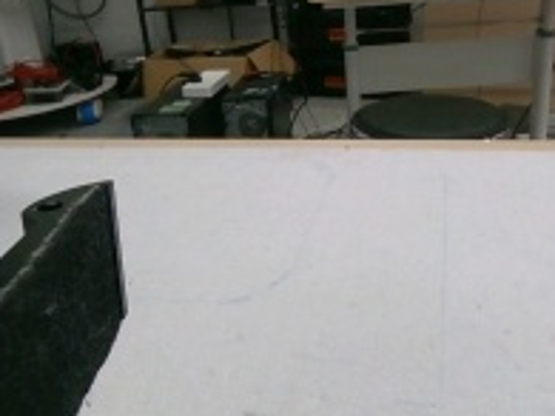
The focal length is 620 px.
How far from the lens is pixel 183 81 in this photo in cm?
192.1

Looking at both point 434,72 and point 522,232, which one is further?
point 434,72

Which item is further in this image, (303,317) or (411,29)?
(411,29)

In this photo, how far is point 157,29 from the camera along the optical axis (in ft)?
11.394

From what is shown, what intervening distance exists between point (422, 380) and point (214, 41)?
336.0cm

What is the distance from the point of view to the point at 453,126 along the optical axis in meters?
1.178

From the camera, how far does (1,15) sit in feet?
9.549

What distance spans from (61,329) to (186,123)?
1.612 meters

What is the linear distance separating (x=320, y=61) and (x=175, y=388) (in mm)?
2783

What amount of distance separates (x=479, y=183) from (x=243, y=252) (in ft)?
0.504

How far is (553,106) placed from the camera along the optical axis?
252.3 centimetres

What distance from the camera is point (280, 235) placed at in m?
0.334

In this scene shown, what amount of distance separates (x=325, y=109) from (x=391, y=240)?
2538 mm

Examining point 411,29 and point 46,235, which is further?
point 411,29

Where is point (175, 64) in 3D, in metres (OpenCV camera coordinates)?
(-0.446, -0.630, 2.709)

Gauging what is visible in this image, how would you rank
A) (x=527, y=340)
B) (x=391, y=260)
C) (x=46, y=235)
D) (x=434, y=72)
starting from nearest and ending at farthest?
(x=46, y=235), (x=527, y=340), (x=391, y=260), (x=434, y=72)

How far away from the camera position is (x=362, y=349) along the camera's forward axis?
0.240m

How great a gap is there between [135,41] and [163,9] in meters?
0.385

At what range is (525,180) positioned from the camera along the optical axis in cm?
37.1

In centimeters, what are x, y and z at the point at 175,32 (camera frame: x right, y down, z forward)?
(-57.2, -98.5, 347.1)

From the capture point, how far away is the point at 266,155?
0.452 metres

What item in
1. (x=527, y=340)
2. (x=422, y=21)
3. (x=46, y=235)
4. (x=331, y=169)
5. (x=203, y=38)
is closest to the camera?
(x=46, y=235)

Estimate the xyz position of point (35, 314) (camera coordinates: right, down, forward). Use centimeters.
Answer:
(-2.9, 1.3, 7.5)
